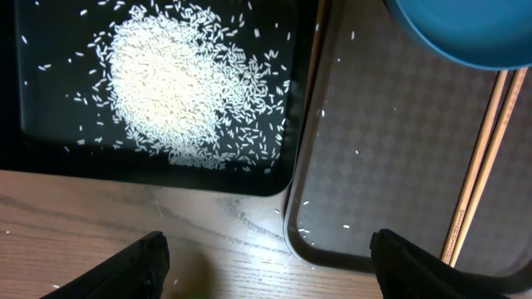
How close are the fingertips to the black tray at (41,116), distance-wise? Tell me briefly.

Approximately 0.272m.

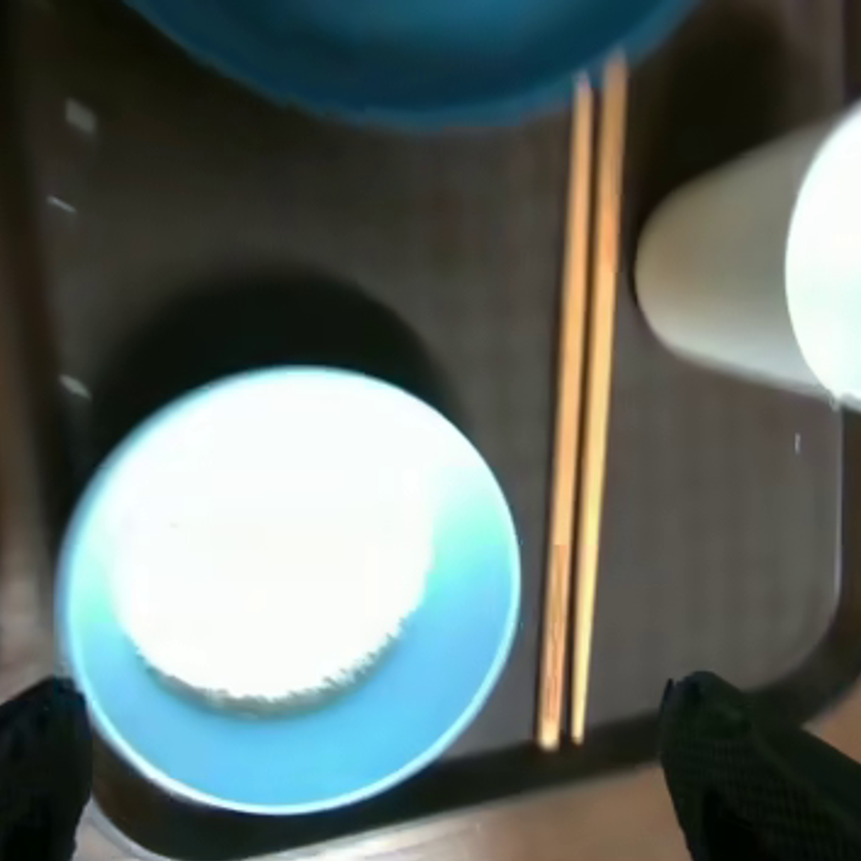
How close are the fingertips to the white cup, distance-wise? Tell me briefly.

Approximately 0.164m.

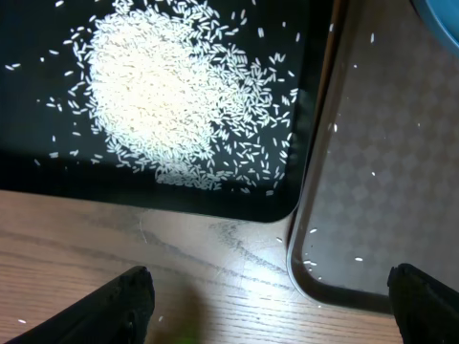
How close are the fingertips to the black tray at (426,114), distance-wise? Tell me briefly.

Approximately 0.225m.

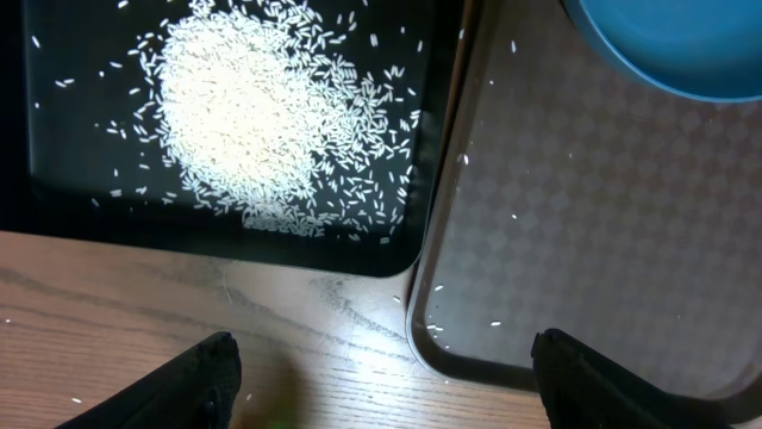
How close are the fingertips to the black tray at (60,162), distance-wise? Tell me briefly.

Approximately 0.271m.

